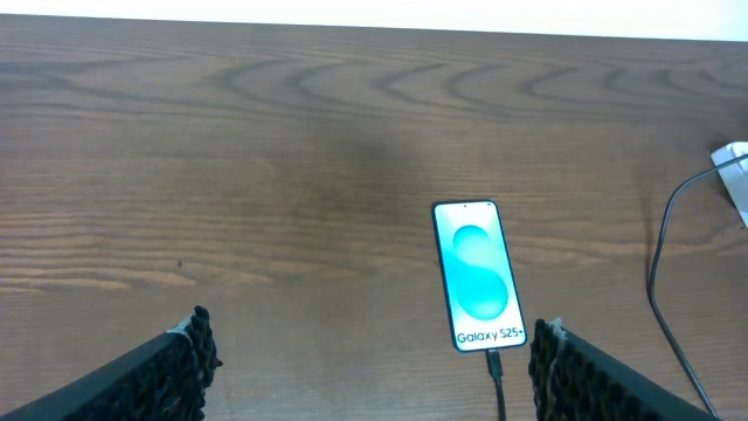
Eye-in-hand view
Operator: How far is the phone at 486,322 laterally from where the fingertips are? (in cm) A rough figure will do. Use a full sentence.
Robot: Laterally, the phone at 486,322 lies away from the gripper tips by 11 centimeters to the right.
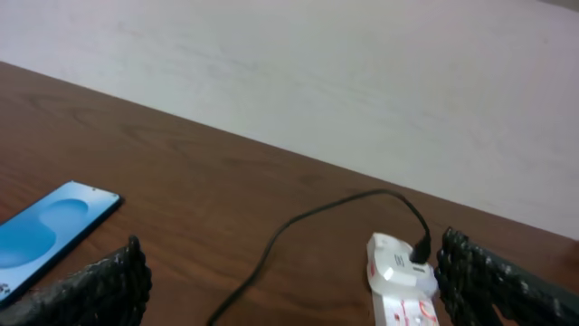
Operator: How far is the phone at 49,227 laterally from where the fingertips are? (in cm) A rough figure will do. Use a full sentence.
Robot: Laterally, the phone at 49,227 lies away from the gripper tips by 26 centimeters to the left.
